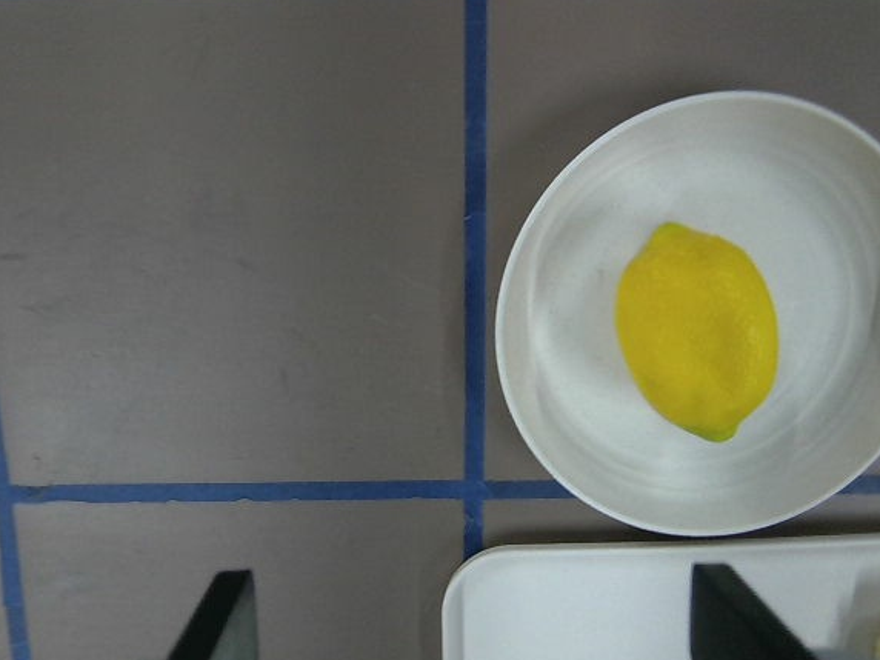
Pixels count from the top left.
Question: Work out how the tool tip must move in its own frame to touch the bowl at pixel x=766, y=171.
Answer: 14.4 centimetres to the right, 10.8 centimetres up, 17.2 centimetres forward

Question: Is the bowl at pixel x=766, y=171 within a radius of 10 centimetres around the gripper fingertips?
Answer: nope

